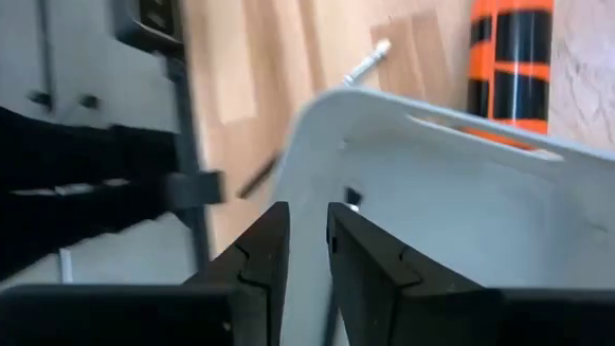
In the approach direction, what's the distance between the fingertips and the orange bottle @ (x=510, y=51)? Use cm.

6.7

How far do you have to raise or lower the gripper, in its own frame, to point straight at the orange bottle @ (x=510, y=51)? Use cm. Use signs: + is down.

-4.7

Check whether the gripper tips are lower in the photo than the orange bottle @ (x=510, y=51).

yes

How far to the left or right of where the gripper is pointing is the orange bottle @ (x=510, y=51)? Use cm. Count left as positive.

-9.6

